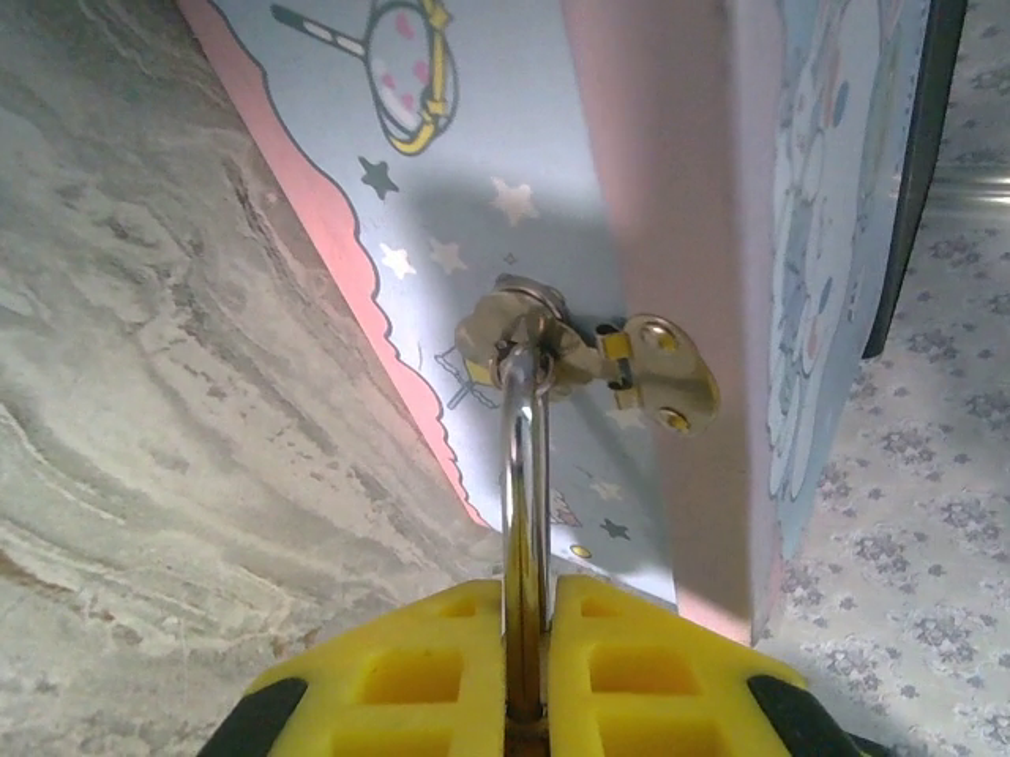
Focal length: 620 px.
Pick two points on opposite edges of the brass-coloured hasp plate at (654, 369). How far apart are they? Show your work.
Actual span ~ 3.7 cm
Opposite edges: (463, 320), (717, 385)
Span in the image = sqrt((717 - 463)**2 + (385 - 320)**2) = 262 px
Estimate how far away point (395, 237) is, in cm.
8.9
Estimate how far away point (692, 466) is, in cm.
9.0
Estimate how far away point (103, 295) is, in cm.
8.2
